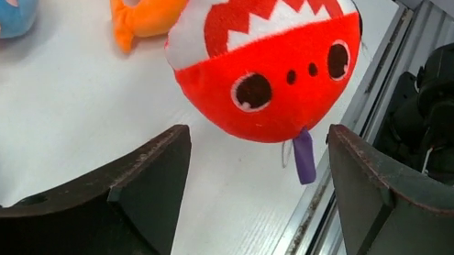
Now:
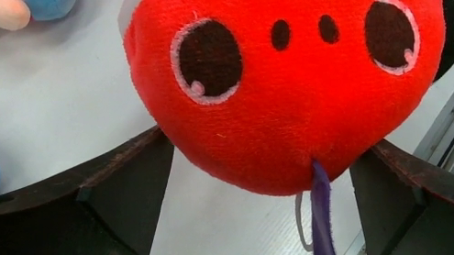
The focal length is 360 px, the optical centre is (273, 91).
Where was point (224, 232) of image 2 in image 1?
[192, 203]
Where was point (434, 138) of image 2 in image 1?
[354, 112]
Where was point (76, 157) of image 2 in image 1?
[49, 154]
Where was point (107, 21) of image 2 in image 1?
[64, 37]
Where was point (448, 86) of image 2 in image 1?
[359, 71]
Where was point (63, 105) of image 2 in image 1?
[31, 111]
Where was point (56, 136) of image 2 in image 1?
[27, 138]
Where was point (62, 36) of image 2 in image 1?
[22, 52]
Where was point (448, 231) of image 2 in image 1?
on the gripper
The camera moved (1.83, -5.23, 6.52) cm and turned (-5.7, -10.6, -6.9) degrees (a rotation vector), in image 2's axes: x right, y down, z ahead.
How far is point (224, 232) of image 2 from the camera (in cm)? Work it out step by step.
Same point in image 1: (192, 203)
Lens distortion: small
Without the rotation = (192, 203) rotated by (5.7, 10.6, 6.9) degrees = (251, 156)
Disparity in y = 156 − 232 = -76 px
Pixels from centre = 156 − 91 = 65 px
Depth = (focal length × move down − pixels from centre × move ahead) ÷ disparity = (360 × (-5.23) − 65 × 6.52) ÷ (-76) = (-1882.8 − 423.8) ÷ (-76) = -2306.6 ÷ (-76) = 30.3 cm
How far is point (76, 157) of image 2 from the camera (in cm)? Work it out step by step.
Same point in image 1: (49, 154)
Lens distortion: small
Without the rotation = (49, 154) rotated by (5.7, 10.6, 6.9) degrees = (131, 93)
Disparity in y = 93 − 157 = -64 px
Pixels from centre = 93 − 91 = 2 px
Depth = (focal length × move down − pixels from centre × move ahead) ÷ disparity = (360 × (-5.23) − 2 × 6.52) ÷ (-64) = (-1882.8 − 13.04) ÷ (-64) = -1895.84 ÷ (-64) = 29.6 cm
